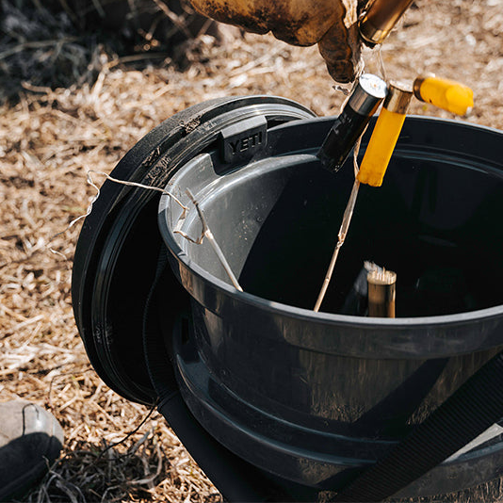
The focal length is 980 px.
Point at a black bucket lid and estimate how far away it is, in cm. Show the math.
Location: (139, 237)
Opposite edges: (89, 356), (216, 99)
Apparent size = sqrt((216 - 89)^2 + (356 - 99)^2) = 287 px
Physical size: about 23.4 cm
Distance = focal length * physical size / apparent size = 980 * 23.4 / 287 = 79.9 cm
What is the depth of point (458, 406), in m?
0.647
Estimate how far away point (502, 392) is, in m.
0.635
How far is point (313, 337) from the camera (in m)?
0.627
